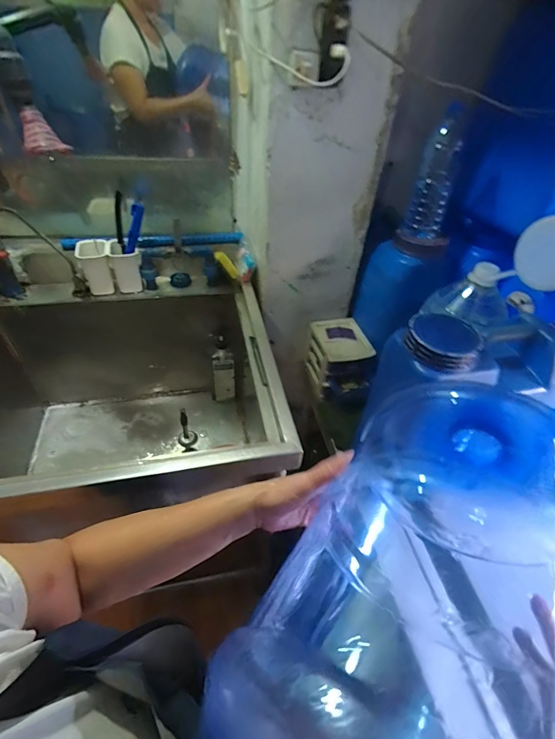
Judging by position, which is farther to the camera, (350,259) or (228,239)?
(228,239)

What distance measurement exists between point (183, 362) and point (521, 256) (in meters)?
0.948

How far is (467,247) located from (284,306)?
0.476m

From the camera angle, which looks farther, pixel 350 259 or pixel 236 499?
pixel 350 259

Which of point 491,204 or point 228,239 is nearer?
point 491,204

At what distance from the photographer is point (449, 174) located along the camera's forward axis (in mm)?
785

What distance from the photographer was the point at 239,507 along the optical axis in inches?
14.78

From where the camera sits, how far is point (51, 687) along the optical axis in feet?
0.678

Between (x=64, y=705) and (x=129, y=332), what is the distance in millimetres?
958

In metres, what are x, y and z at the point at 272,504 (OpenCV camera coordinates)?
(-0.005, 0.137, 0.366)

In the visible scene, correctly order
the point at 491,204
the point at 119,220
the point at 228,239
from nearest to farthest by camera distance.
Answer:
the point at 491,204 → the point at 119,220 → the point at 228,239

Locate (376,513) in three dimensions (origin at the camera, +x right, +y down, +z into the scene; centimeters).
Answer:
(12.3, 17.8, 44.6)

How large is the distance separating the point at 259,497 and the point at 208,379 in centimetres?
93.6

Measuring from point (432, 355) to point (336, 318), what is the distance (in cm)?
52.0

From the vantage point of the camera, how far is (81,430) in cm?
109.6

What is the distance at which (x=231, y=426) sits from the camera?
1151mm

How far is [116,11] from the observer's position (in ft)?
4.561

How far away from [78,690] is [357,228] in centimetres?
91.4

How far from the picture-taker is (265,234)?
86.2cm

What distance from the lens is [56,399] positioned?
3.740 feet

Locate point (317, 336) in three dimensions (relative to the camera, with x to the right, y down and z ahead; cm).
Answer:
(11.1, -8.8, 101.5)

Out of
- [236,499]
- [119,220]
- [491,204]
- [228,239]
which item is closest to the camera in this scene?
[236,499]

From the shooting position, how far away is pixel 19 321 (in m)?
0.931
